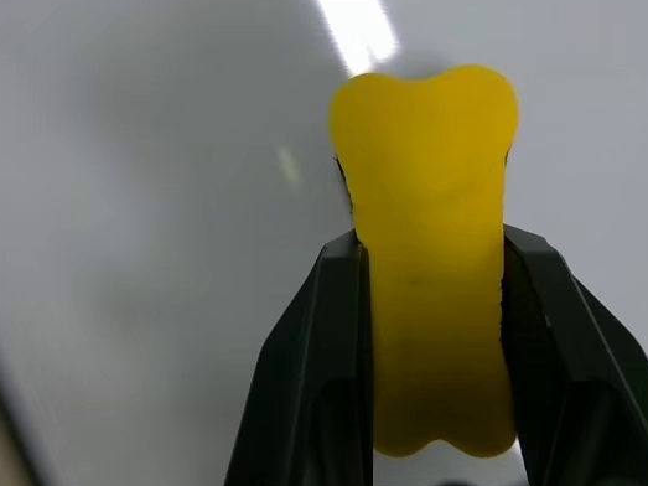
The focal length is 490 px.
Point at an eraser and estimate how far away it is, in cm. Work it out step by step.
Pixel: (429, 264)
Edges: (424, 79), (424, 445)
Size in the image = 445 - 79 = 366 px
Actual size ≈ 6.4 cm
Distance = focal length · actual size / size in the image = 490 · 6.4 / 366 = 8.6 cm
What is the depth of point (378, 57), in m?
0.125
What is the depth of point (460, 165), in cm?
8.4
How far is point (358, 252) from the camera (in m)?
0.081
